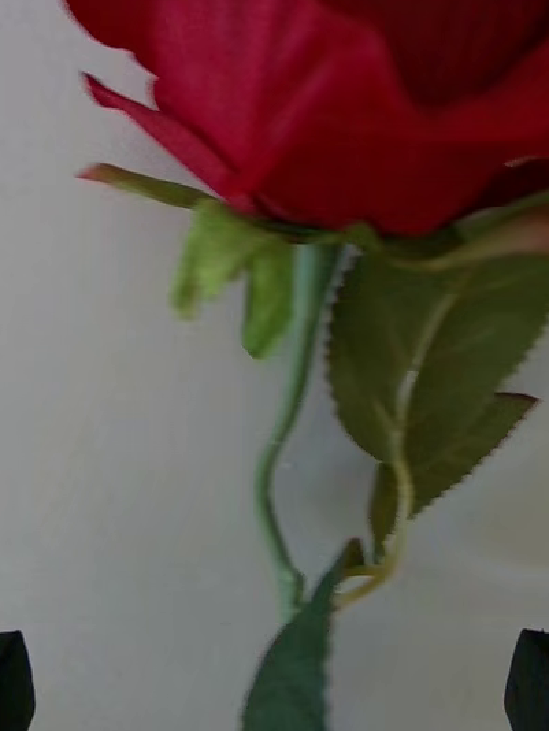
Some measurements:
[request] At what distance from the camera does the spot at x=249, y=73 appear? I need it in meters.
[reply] ~0.066 meters
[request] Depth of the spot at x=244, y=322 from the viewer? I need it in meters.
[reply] ~0.125 meters
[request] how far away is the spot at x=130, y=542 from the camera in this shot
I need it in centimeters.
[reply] ~12.9 centimeters
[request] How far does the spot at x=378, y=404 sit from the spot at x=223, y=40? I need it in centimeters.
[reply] ~6.8 centimeters
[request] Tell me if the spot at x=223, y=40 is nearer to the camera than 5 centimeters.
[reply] no
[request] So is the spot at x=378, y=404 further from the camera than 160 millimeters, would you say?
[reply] no
